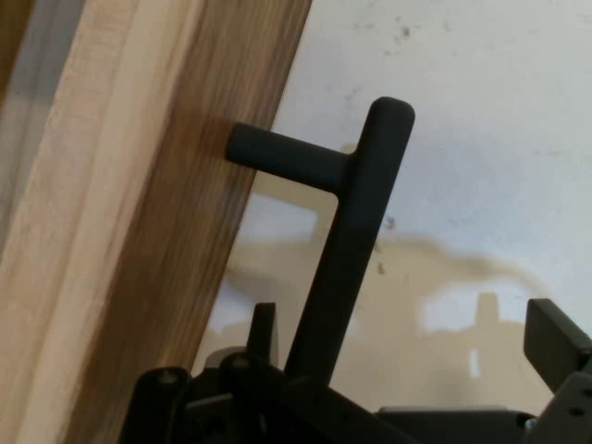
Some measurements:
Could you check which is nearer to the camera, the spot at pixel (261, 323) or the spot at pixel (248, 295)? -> the spot at pixel (261, 323)
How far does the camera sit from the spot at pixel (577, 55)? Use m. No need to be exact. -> approximately 0.24 m
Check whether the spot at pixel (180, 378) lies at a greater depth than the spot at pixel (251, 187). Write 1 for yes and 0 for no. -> 0
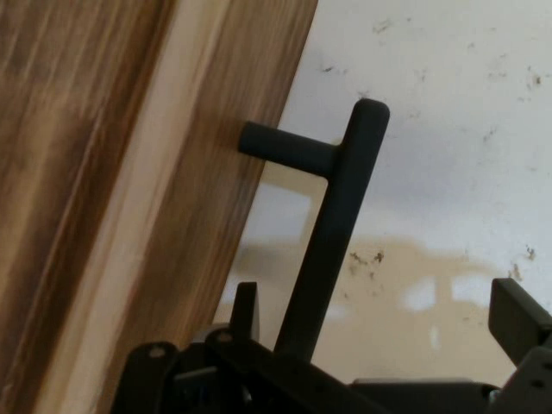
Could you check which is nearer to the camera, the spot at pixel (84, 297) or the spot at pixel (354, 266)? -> the spot at pixel (84, 297)
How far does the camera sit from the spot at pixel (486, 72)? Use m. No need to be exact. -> approximately 0.27 m
